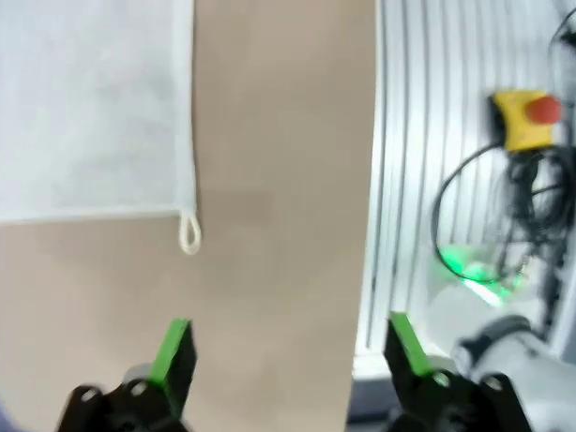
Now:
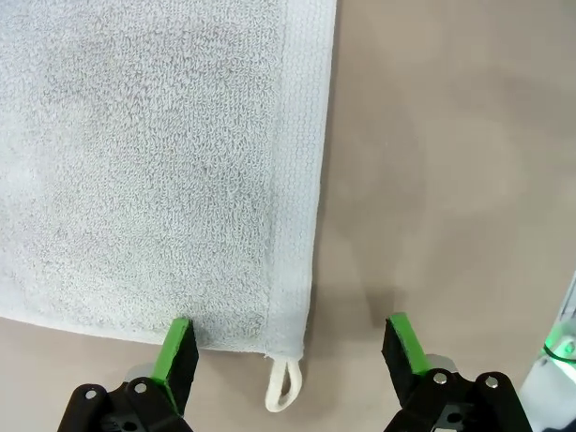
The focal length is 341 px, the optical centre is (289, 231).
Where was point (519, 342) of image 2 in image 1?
[338, 210]
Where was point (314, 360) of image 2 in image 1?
[203, 214]
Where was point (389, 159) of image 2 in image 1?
[220, 107]
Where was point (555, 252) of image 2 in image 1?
[342, 146]
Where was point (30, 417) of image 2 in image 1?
[50, 297]
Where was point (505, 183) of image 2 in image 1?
[287, 109]
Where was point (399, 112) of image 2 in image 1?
[222, 86]
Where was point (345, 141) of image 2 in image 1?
[200, 102]
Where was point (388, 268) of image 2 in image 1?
[229, 158]
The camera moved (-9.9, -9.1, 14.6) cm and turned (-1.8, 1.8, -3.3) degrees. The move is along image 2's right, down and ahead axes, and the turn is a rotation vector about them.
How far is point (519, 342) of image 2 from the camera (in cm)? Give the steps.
Same point in image 1: (338, 210)
Lens distortion: too large to triangulate
Estimated depth ≈ 16.0 cm
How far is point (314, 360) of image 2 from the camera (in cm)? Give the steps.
Same point in image 1: (203, 214)
Lens distortion: too large to triangulate
Estimated depth ≈ 15.5 cm
